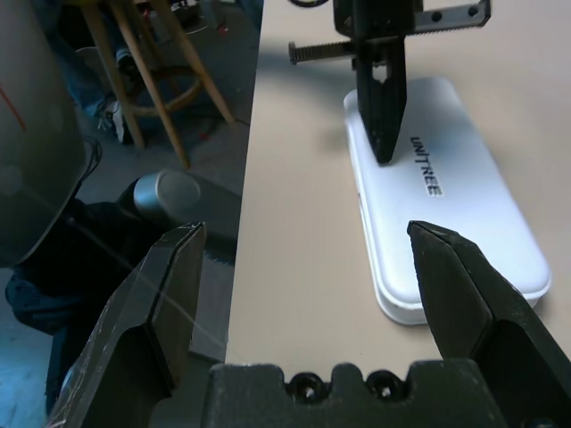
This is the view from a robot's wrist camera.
[INFO] pixel x=89, y=381 depth from viewpoint: 6 cm
[INFO] pixel x=287, y=240 depth from viewpoint: 24 cm
[INFO] pixel x=495, y=183 depth from viewpoint: 22 cm
[INFO] pixel x=201, y=53 depth from viewpoint: 213 cm
[INFO] pixel x=174, y=30 depth from viewpoint: 131 cm
[INFO] pixel x=413, y=186 depth from viewpoint: 23 cm
[INFO] pixel x=103, y=51 observed depth: 124 cm
[INFO] spatial distance pixel x=495, y=183 to pixel x=89, y=381: 24 cm
